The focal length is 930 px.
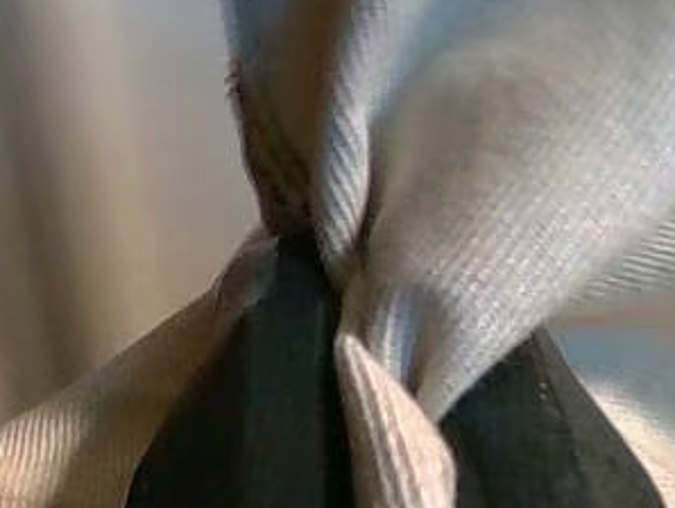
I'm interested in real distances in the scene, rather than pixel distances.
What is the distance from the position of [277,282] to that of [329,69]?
0.70 inches

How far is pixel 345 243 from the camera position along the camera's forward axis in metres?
0.07

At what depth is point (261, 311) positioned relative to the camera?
7.1 centimetres

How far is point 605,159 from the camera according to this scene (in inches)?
2.75

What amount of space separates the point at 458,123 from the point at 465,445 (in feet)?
0.08

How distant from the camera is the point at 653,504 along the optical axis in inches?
2.57

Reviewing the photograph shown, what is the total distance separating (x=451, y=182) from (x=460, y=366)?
0.01 meters

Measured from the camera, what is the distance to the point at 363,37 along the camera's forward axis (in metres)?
0.07

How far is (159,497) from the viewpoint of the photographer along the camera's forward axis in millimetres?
64

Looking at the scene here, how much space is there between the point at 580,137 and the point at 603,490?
0.083ft

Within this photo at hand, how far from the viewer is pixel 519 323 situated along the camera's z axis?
0.220 feet

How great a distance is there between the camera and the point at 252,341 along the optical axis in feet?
0.22

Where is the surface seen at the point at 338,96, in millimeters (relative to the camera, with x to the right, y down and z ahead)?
(0, -13, 74)

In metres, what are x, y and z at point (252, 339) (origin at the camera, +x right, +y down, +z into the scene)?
(-0.006, 0.006, 0.068)

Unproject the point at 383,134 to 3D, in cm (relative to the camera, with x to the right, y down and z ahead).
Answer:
(0.4, -1.0, 7.5)

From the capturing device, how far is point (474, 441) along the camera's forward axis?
0.06 meters
